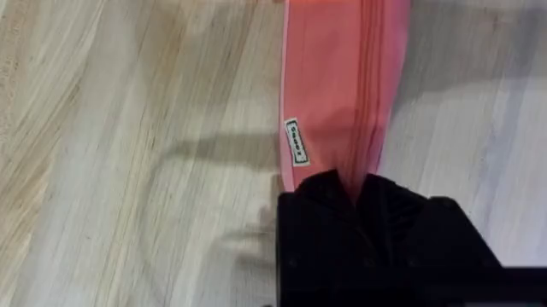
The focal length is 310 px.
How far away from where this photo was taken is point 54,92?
286mm

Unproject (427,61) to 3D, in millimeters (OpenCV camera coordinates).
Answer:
(140, -85, 277)

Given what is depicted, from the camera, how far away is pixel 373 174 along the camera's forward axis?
0.19 meters

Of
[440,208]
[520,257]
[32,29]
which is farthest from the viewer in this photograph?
[32,29]

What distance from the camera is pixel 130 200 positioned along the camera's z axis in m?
0.28

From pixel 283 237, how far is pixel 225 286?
163mm

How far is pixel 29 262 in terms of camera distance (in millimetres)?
279

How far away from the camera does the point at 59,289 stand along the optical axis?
0.28 meters

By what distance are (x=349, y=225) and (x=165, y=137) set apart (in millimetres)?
196

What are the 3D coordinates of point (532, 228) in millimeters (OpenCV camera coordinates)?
(225, 62, 268)

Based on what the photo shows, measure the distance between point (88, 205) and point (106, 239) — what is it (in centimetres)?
3.4

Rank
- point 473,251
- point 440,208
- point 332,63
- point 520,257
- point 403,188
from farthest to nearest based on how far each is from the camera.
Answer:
point 520,257
point 332,63
point 403,188
point 440,208
point 473,251

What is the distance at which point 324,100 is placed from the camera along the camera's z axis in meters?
0.20

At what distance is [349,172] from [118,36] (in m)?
0.24

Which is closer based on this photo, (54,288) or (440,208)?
(440,208)

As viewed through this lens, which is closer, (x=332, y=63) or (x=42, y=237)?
(x=332, y=63)

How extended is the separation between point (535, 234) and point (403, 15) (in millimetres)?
224

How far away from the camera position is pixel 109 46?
287mm

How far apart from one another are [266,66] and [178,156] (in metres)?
0.11

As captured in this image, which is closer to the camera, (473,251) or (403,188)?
(473,251)

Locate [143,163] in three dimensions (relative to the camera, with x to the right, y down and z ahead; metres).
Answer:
(-0.115, 0.006, 0.280)

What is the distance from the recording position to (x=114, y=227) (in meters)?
0.28

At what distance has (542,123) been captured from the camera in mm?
272
